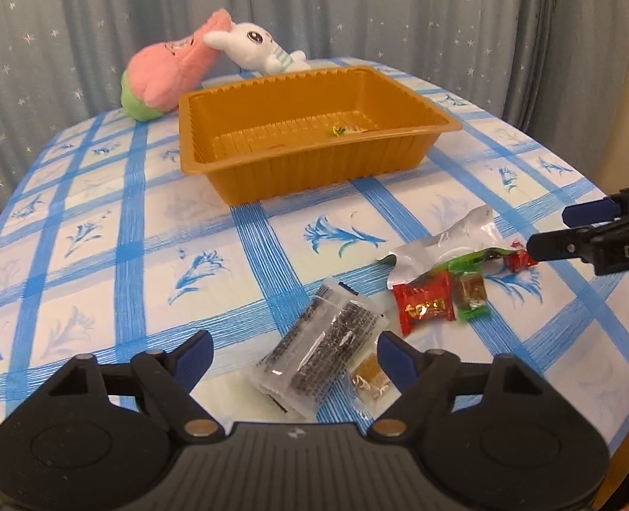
How far is the surface at (x=511, y=115) from me, looking through this camera (mm)? -> 1136 mm
Compute the depth difference, the surface at (x=393, y=71) minus the surface at (x=527, y=170). [mm] -> 283 mm
Who is nearer to the camera, the surface at (x=483, y=35) or the surface at (x=49, y=246)? -> the surface at (x=49, y=246)
From this vantage point, how far off is the surface at (x=436, y=367) (mm)? -> 87 mm
